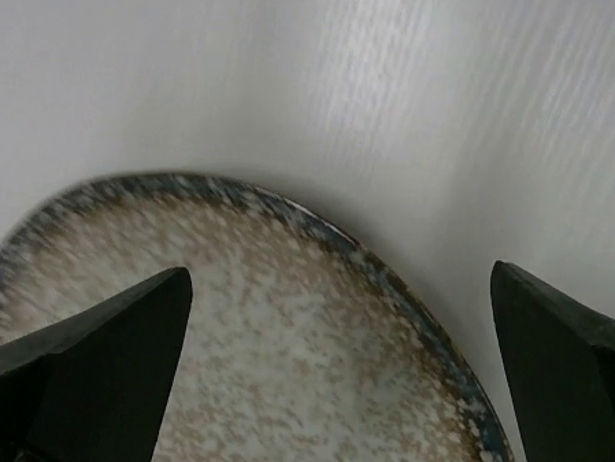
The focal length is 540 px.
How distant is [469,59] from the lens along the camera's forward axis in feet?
0.589

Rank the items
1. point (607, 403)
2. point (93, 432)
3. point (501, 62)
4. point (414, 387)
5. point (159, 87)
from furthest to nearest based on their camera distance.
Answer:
point (159, 87) > point (414, 387) > point (501, 62) > point (93, 432) > point (607, 403)

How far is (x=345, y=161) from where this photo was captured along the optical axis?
8.01 inches

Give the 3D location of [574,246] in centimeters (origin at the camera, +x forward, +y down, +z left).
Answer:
(18.0, 0.5, -9.2)

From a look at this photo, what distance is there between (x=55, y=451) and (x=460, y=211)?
0.145 metres

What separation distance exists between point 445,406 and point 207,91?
15.2cm

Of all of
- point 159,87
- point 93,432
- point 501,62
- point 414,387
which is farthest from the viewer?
point 159,87

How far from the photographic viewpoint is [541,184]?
180 mm

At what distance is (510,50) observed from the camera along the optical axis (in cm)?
17.4

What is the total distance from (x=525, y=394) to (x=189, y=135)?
16.3 centimetres

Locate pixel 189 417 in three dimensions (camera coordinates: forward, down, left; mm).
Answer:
(251, 83, 52)

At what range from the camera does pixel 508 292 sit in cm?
13.0

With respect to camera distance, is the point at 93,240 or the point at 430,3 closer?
the point at 430,3

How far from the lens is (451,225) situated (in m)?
0.194

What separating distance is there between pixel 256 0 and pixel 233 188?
0.072 metres

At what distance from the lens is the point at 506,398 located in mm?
201

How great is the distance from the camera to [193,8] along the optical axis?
0.214 m

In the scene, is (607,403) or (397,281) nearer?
(607,403)

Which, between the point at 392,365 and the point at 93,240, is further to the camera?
the point at 93,240

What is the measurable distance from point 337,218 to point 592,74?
0.336ft

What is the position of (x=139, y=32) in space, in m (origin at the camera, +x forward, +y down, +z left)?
(0.225, -0.082, 0.069)

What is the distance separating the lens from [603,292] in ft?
0.589

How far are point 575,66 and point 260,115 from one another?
0.379 feet
